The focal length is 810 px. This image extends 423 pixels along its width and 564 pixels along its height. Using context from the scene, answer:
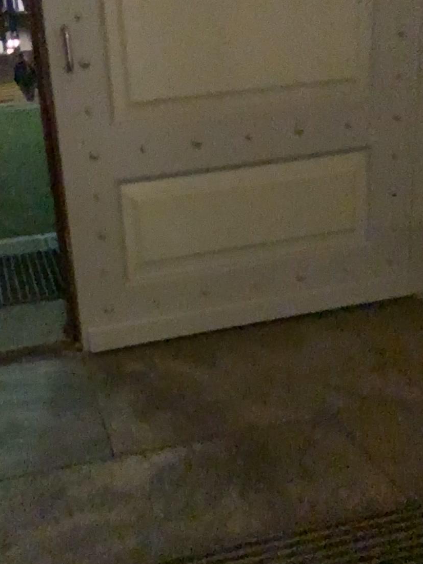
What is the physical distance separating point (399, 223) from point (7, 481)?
72.8 inches

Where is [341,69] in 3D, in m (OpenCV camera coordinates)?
(0.48, -0.79, 3.01)

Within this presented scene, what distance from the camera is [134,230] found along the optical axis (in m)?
2.99

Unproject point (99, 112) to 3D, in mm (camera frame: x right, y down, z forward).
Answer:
(-388, -589, 2792)

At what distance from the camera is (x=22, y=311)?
11.3 ft

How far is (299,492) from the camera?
2216mm

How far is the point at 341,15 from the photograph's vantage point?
2936mm

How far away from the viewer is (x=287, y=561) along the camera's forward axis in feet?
6.42

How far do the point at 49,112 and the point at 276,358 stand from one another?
1187 millimetres

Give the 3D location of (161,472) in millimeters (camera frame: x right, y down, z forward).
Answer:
(-145, 550, 2325)

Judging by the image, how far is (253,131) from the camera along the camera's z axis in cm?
299

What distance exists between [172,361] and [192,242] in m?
0.46

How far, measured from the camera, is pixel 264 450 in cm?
241

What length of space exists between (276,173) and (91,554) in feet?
5.30

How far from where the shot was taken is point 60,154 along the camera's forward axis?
110 inches

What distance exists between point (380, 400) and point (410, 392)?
0.38ft

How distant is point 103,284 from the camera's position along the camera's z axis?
3012mm
